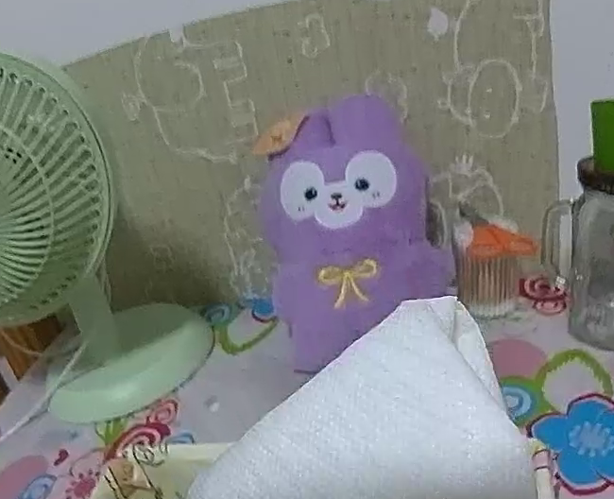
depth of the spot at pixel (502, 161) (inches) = 20
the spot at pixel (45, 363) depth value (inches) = 23
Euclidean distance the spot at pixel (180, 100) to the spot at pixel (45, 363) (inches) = 12
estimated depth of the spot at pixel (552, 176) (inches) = 20
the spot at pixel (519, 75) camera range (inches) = 19
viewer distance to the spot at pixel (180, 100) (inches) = 21
